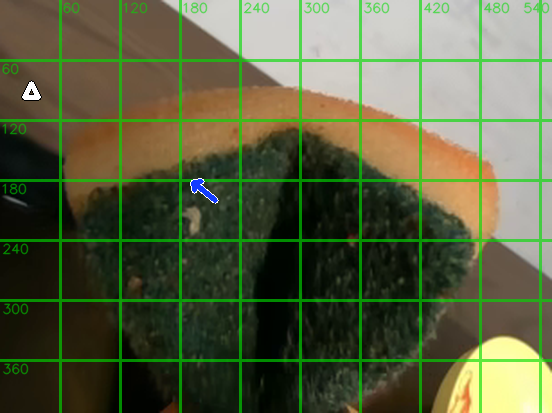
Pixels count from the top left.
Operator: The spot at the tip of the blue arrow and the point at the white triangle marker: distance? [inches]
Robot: 10.6in
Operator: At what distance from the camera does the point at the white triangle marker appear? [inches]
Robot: 11.7in
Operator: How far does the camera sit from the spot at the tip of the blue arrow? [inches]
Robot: 2.5in
